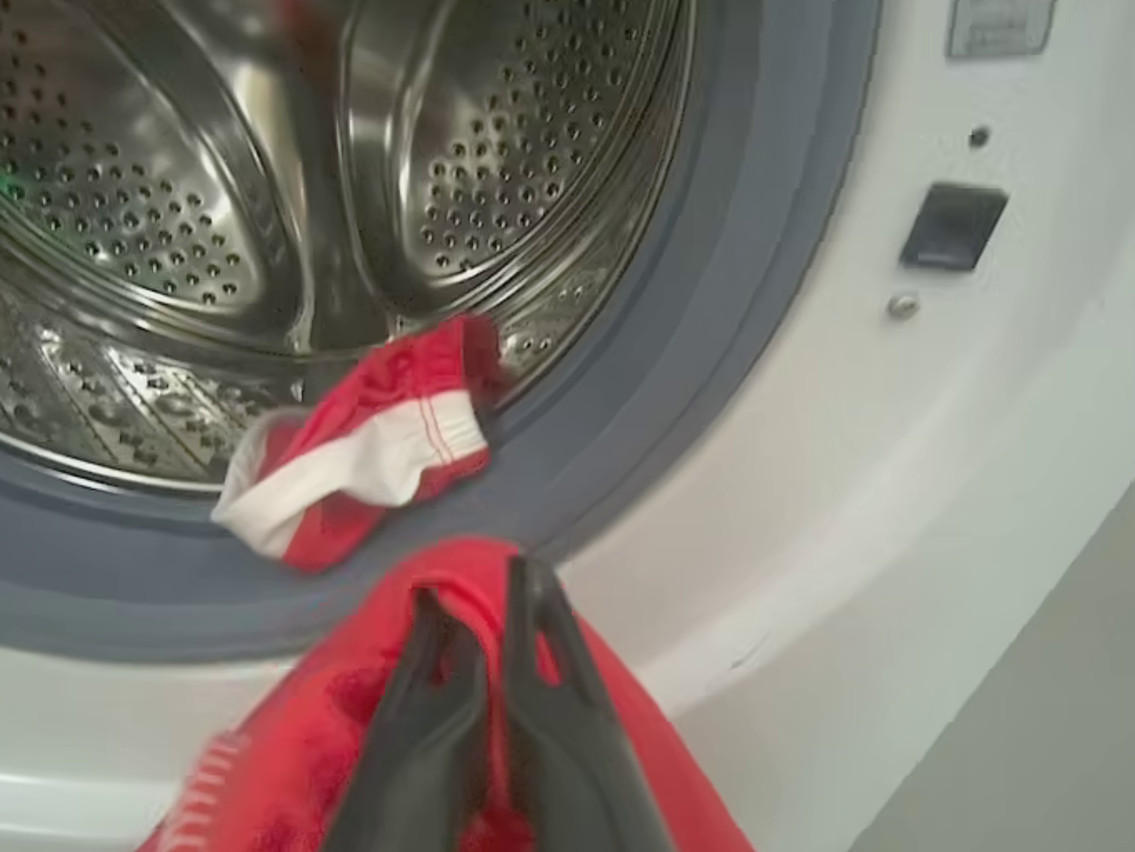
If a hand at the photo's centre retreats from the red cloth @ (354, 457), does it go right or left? Right
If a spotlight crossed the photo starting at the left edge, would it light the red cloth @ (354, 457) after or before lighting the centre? Before
